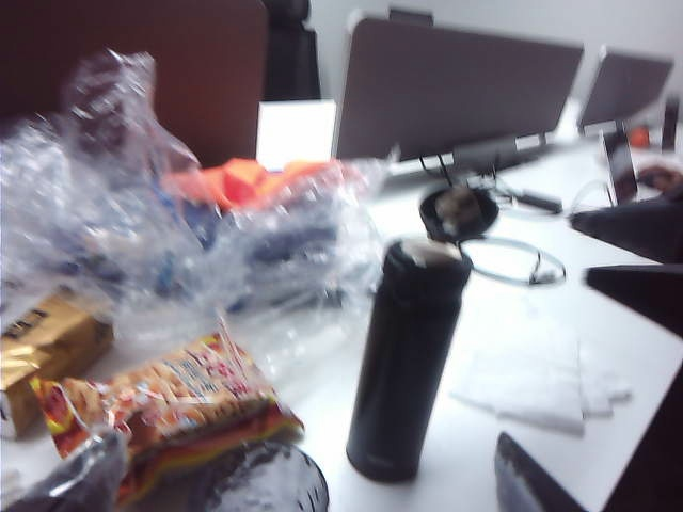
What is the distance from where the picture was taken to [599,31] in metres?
2.29

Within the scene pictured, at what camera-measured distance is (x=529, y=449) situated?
454 millimetres

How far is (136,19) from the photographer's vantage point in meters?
0.61

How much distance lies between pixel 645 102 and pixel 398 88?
1513mm

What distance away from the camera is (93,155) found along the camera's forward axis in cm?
44.3

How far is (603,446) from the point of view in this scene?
0.47 meters

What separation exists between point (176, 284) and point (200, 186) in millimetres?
139

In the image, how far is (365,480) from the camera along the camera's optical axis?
400mm

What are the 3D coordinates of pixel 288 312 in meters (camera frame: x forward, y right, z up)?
(0.576, -0.074, -0.065)

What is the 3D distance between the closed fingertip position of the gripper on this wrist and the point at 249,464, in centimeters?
23.3

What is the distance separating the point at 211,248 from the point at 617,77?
6.192 feet

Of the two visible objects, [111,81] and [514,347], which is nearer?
[111,81]

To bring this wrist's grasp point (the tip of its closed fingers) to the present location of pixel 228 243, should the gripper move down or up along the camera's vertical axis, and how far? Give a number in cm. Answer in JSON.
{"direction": "up", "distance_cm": 5.1}

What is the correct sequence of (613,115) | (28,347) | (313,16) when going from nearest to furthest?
(28,347) → (613,115) → (313,16)

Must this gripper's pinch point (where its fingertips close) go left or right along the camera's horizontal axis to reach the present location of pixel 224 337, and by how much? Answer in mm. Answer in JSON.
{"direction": "left", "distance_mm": 108}

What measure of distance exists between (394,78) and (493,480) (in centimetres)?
83.1

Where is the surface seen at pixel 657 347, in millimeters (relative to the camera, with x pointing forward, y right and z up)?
(643, 406, -119)

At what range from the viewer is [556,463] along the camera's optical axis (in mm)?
443

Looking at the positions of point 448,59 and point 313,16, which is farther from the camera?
point 313,16

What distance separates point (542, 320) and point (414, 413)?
35.4 centimetres

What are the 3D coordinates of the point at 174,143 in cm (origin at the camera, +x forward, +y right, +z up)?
(51.6, -18.7, 12.1)

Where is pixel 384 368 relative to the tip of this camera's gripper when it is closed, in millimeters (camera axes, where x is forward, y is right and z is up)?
(253, 34, -42)

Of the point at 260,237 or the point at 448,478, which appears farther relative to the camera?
the point at 260,237

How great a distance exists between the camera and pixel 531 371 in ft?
1.79

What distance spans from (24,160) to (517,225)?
0.84 m

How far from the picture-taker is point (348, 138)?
1.02 meters

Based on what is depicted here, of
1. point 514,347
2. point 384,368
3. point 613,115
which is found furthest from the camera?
point 613,115
